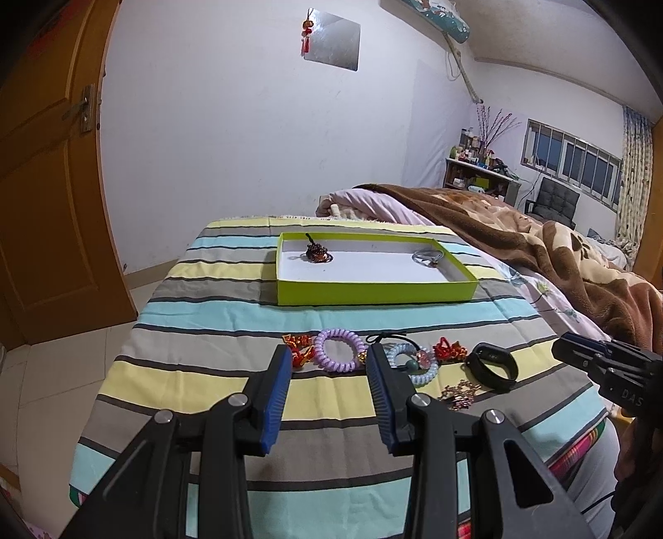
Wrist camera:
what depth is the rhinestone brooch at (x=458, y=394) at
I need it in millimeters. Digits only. 199
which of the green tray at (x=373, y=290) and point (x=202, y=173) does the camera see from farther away point (x=202, y=173)
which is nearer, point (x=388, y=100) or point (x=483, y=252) point (x=483, y=252)
